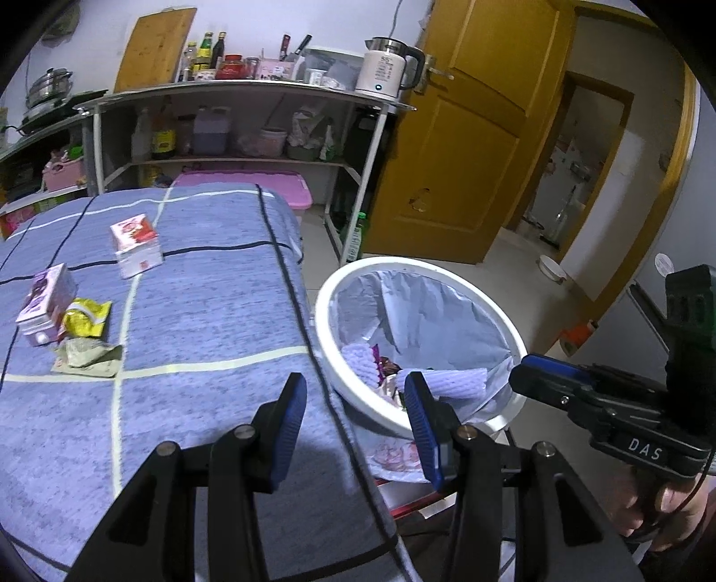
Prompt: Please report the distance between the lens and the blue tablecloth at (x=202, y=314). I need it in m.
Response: 0.209 meters.

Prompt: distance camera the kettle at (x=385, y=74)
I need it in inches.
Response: 25.1 inches.

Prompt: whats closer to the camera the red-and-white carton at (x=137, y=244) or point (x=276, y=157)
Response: The red-and-white carton at (x=137, y=244).

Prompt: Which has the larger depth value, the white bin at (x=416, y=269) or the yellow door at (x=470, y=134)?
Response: The yellow door.

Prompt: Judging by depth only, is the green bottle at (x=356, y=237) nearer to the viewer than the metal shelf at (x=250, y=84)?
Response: Nope.

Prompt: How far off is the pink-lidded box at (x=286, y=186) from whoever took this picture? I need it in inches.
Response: 37.1 inches.

